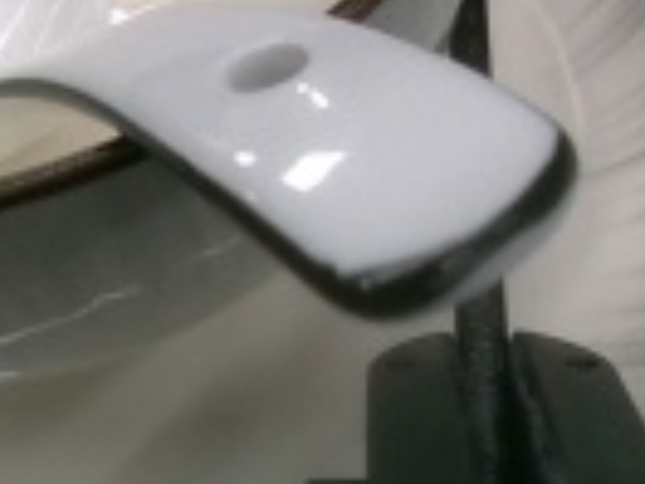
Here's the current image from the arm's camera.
Which of the point at (x=642, y=100) and the point at (x=388, y=95) is at the front, depth-wise?
point at (x=388, y=95)

Which is closer: the point at (x=637, y=315), the point at (x=105, y=295)?
point at (x=105, y=295)

Which is at a greater distance from the camera, the point at (x=114, y=476) or the point at (x=408, y=12)?
point at (x=114, y=476)

The point at (x=119, y=227): more than 13 centimetres from the lens or not? True or false?
false

how far the point at (x=388, y=95) from the point at (x=637, y=315)
In centimetres, please. No need to be exact.
8

